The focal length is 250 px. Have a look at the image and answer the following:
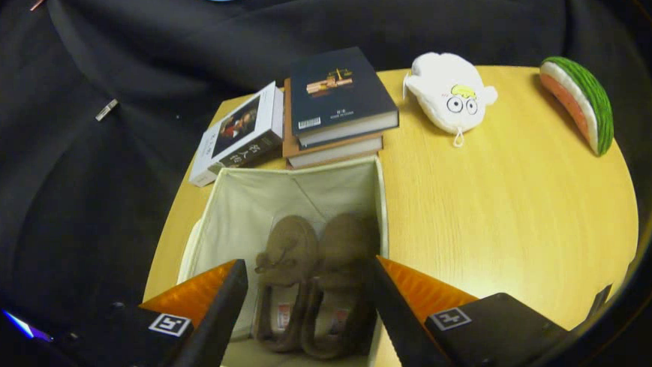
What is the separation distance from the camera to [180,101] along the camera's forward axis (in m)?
0.759

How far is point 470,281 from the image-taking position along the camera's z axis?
286 millimetres

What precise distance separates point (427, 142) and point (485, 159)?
12.2 cm

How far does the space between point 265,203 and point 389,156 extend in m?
0.246

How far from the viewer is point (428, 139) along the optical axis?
0.449 meters

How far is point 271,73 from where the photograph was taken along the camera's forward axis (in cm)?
70.2

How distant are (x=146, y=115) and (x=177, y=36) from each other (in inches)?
15.45

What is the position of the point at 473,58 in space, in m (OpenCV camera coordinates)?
(0.515, -0.468, 0.618)

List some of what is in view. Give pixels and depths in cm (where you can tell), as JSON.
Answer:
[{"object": "open cream fabric storage box", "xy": [271, 194], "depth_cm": 34.8}, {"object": "watermelon-slice toy", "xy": [579, 100]}, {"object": "white plush toy", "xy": [450, 93], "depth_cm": 37.9}, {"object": "dark cover", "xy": [339, 100], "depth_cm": 39.8}, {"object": "white-spined book", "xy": [238, 134], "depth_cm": 49.3}]

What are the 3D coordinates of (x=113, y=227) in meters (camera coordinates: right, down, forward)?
(-0.757, 0.205, 0.629)

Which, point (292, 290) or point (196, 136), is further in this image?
point (196, 136)

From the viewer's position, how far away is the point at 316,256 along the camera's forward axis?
356 mm

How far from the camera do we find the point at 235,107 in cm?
72.6

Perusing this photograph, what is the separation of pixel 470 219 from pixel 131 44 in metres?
1.069

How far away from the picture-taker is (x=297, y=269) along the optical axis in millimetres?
345

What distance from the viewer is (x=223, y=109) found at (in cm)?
74.8

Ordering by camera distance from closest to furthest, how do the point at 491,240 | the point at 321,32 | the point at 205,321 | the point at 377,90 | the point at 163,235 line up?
the point at 205,321, the point at 491,240, the point at 377,90, the point at 163,235, the point at 321,32

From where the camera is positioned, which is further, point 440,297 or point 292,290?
point 292,290
